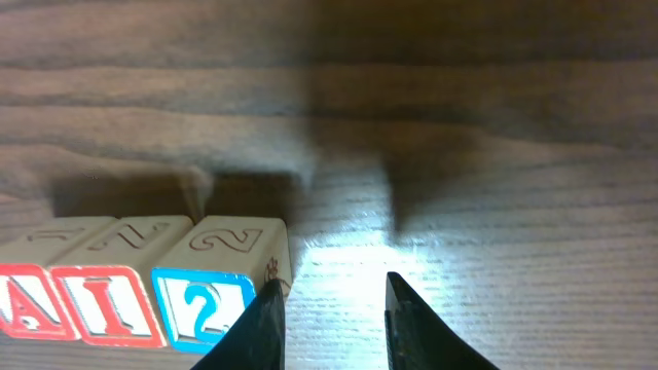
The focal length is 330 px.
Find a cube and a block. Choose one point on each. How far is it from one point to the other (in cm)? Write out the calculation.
Cube: pixel (35, 319), depth ≈ 10.4 cm
Block: pixel (211, 273), depth ≈ 8.8 cm
Difference across the image ≈ 6.4 cm
Depth difference = 10.4 − 8.8 = 1.6 cm
Straight-line distance = √(difference across the image² + depth difference²) = √(6.4² + 1.6²) = 6.6 cm
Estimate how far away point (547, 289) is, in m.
0.105
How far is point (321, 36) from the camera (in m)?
0.089
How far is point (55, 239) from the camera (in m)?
0.109
